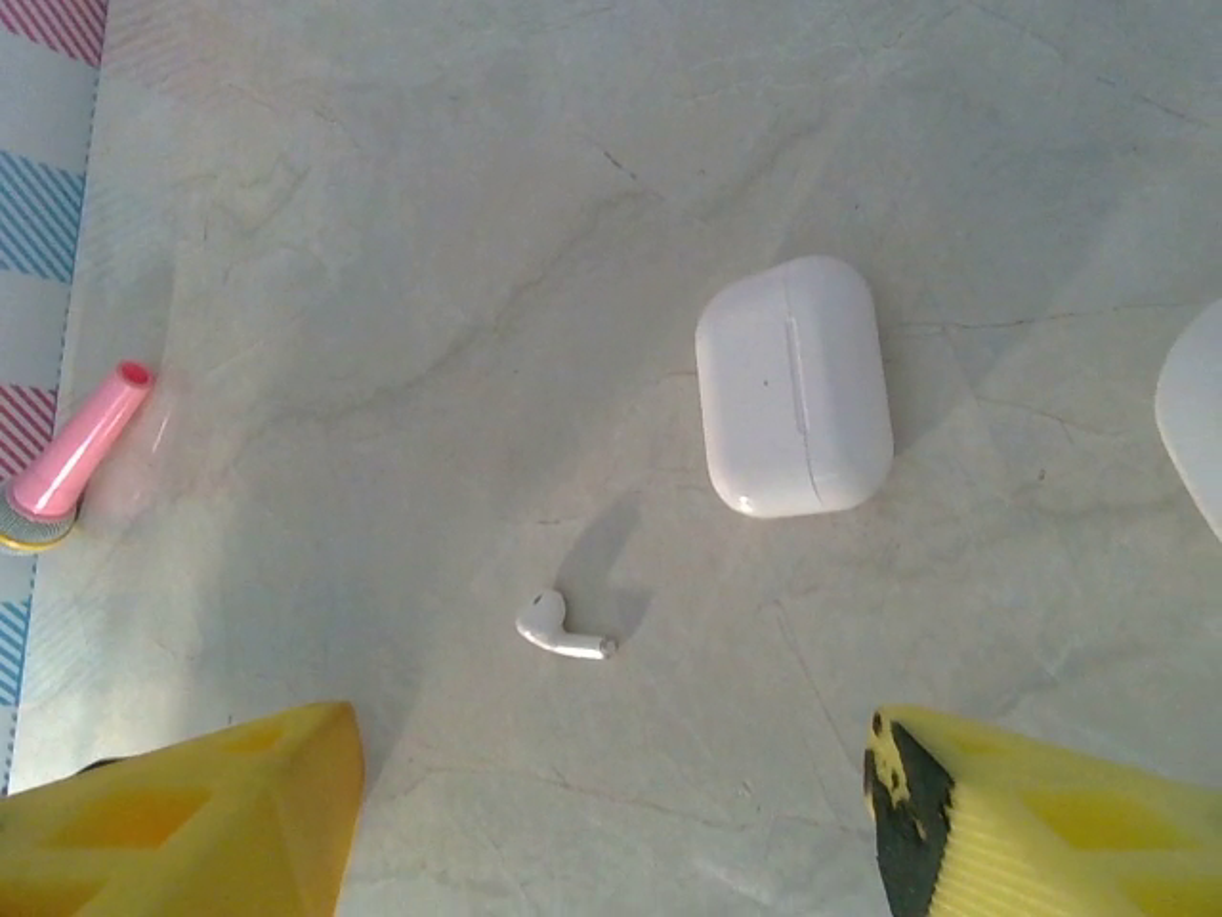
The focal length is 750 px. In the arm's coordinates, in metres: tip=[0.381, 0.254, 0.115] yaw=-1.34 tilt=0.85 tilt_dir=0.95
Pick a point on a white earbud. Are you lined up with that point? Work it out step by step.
White earbud: pixel (548, 625)
Where the gripper would land, going straight down: (880, 660)
Offset right in the picture ~ -0.096 m
Offset up in the picture ~ 0.005 m
Picture right, in the arm's axes = (cos(yaw), sin(yaw)) = (cos(-1.34), sin(-1.34)) = (0.229, -0.973)
Picture up, in the arm's axes = (-sin(yaw), cos(yaw)) = (0.973, 0.229)
Move = offset right * picture right + offset up * picture up = -0.096 * (0.229, -0.973) + 0.005 * (0.973, 0.229) = (-0.017, 0.095) m
Target = tip + move = (0.381, 0.254) + (-0.017, 0.095) = (0.364, 0.349) m
Length of the move = sqrt((-0.017)**2 + 0.095**2) = 0.097 m
Lined up (within 0.02 m)? 0.097 >= 0.02, so no
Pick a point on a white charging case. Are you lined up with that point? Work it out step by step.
White charging case: pixel (793, 388)
Where the gripper would land, going straight down: (880, 660)
Offset right in the picture ~ -0.008 m
Offset up in the picture ~ 0.061 m
Picture right, in the arm's axes = (cos(yaw), sin(yaw)) = (cos(-1.34), sin(-1.34)) = (0.229, -0.973)
Picture up, in the arm's axes = (-sin(yaw), cos(yaw)) = (0.973, 0.229)
Move = offset right * picture right + offset up * picture up = -0.008 * (0.229, -0.973) + 0.061 * (0.973, 0.229) = (0.058, 0.022) m
Target = tip + move = (0.381, 0.254) + (0.058, 0.022) = (0.439, 0.276) m
Length of the move = sqrt(0.058**2 + 0.022**2) = 0.062 m
Lined up (within 0.02 m)? 0.062 >= 0.02, so no
